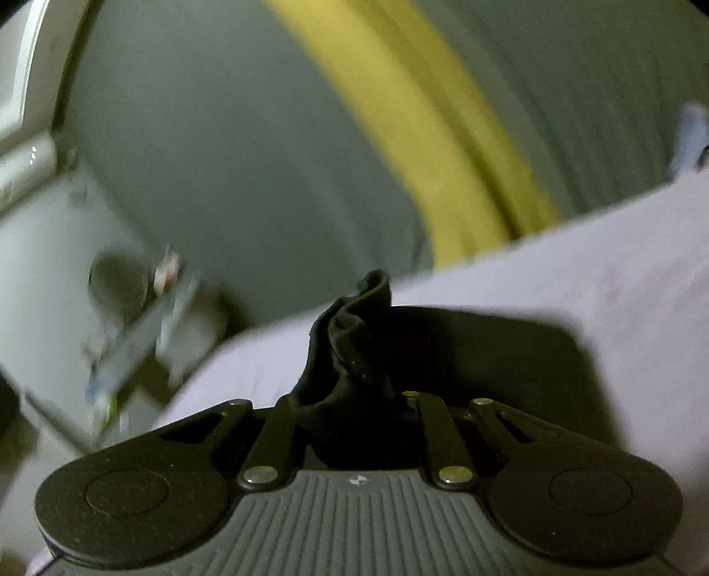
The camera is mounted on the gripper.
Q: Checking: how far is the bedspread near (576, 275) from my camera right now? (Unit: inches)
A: About 12.4 in.
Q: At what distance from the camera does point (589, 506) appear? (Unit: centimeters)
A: Estimated at 4.0 cm.
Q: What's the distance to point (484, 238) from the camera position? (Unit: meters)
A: That's 0.961 m.
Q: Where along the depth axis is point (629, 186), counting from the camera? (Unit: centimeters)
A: Around 76.8 cm.
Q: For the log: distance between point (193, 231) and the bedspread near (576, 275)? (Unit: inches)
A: approx 66.1 in
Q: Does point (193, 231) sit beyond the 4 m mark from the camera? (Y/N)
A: N.
